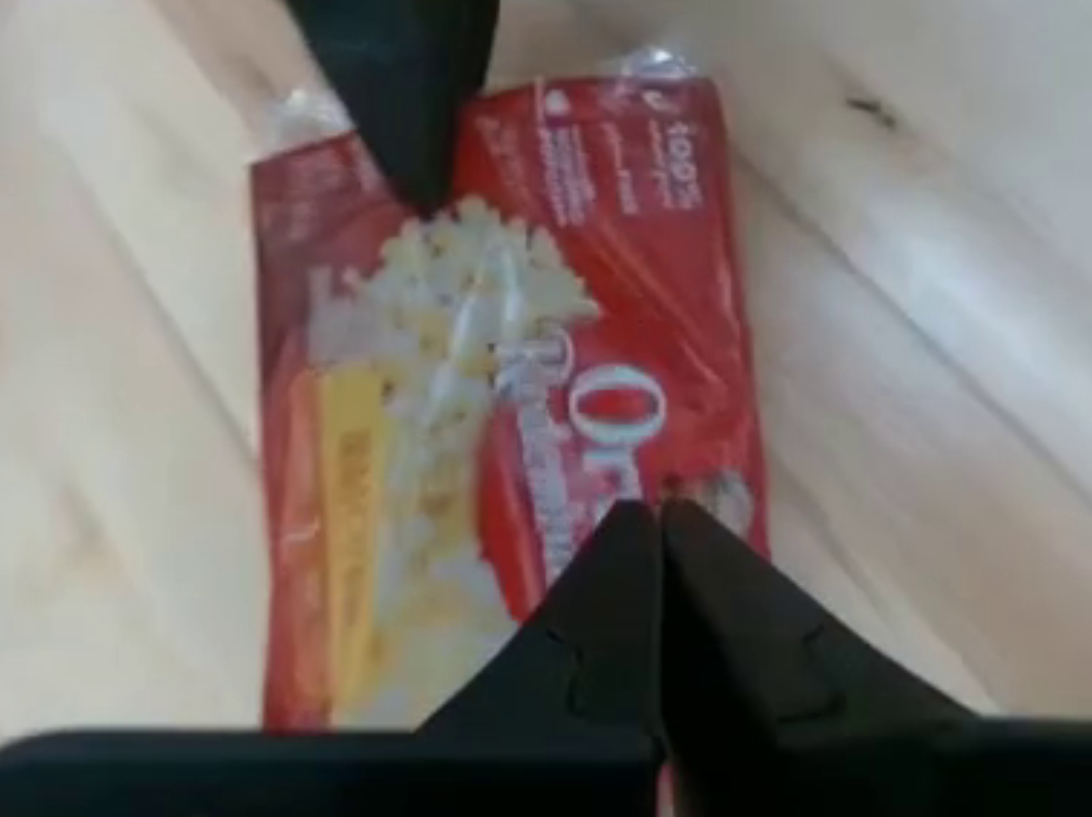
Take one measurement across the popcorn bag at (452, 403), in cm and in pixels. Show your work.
Real span ≈ 8.8 cm
Opposite edges: (264, 409), (752, 396)
Span in pixels = √((752 − 264)² + (409 − 396)²) = 488 px
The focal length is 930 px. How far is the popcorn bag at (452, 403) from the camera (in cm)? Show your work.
Depth = focal length × real span / span in pixels = 930 × 8.8 / 488 = 16.8 cm
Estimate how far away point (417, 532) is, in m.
0.16
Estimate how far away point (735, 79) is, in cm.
18.9
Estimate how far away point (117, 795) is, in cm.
3.3
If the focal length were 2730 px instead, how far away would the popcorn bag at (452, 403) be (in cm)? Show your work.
Depth = focal length × real span / span in pixels = 2730 × 8.8 / 488 = 49.2 cm
